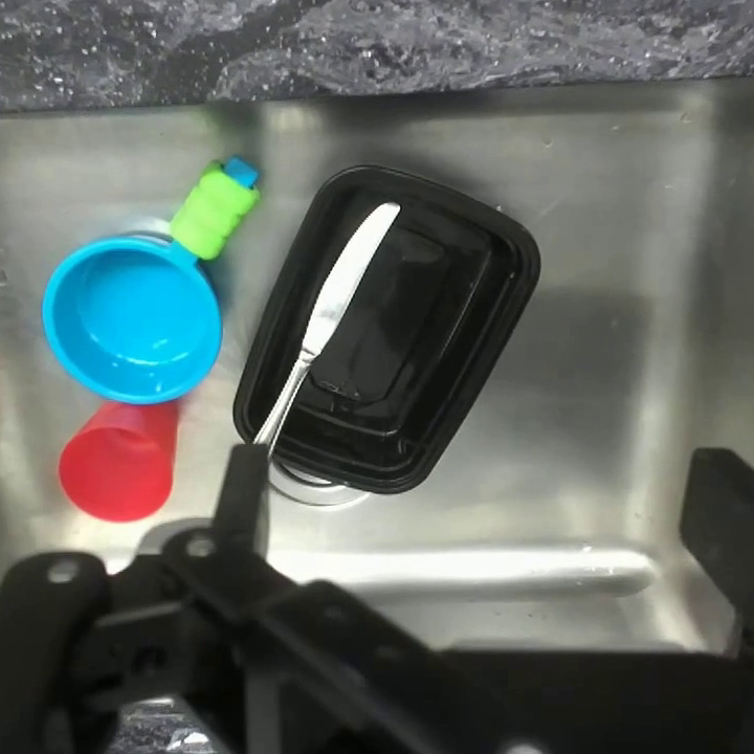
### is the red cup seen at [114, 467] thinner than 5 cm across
no

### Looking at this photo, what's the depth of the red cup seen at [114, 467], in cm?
53.9 cm

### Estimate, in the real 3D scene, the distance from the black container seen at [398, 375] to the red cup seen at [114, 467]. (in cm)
21.4 cm

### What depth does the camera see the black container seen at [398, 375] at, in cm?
57.2 cm

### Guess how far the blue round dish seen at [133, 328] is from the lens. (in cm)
54.8 cm

